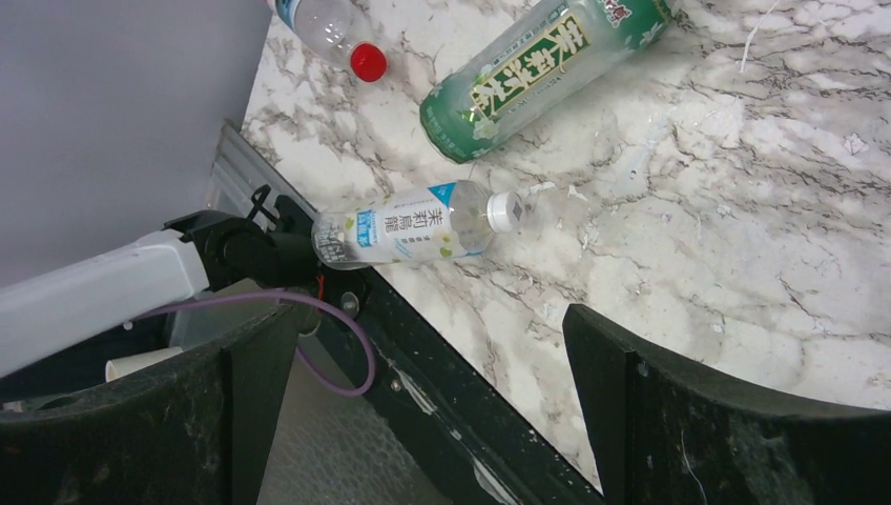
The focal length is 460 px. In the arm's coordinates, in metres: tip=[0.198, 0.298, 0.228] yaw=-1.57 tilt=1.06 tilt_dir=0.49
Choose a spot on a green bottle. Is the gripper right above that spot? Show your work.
Green bottle: at (574, 37)
Spot straight below the gripper: (636, 281)
Error right in the picture: about -0.015 m
Error up in the picture: about 0.151 m
Picture right, in the arm's axes = (cos(yaw), sin(yaw)) = (cos(-1.57), sin(-1.57)) = (0.001, -1.000)
Picture up, in the arm's axes = (-sin(yaw), cos(yaw)) = (1.000, 0.001)
Move = error right * picture right + error up * picture up = -0.015 * (0.001, -1.000) + 0.151 * (1.000, 0.001) = (0.151, 0.015) m
Goal = tip + move = (0.198, 0.298) + (0.151, 0.015) = (0.349, 0.313) m
Length of the move = sqrt(0.151^2 + 0.015^2) = 0.152 m
Lined up (within 0.02 m)? 0.152 >= 0.02, so no
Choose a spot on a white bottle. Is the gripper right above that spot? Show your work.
White bottle: at (416, 225)
Spot straight below the gripper: (636, 281)
Error right in the picture: about -0.146 m
Error up in the picture: about 0.043 m
Picture right, in the arm's axes = (cos(yaw), sin(yaw)) = (cos(-1.57), sin(-1.57)) = (0.001, -1.000)
Picture up, in the arm's axes = (-sin(yaw), cos(yaw)) = (1.000, 0.001)
Move = error right * picture right + error up * picture up = -0.146 * (0.001, -1.000) + 0.043 * (1.000, 0.001) = (0.043, 0.146) m
Goal = tip + move = (0.198, 0.298) + (0.043, 0.146) = (0.241, 0.444) m
Length of the move = sqrt(0.043^2 + 0.146^2) = 0.152 m
Lined up (within 0.02 m)? 0.152 >= 0.02, so no
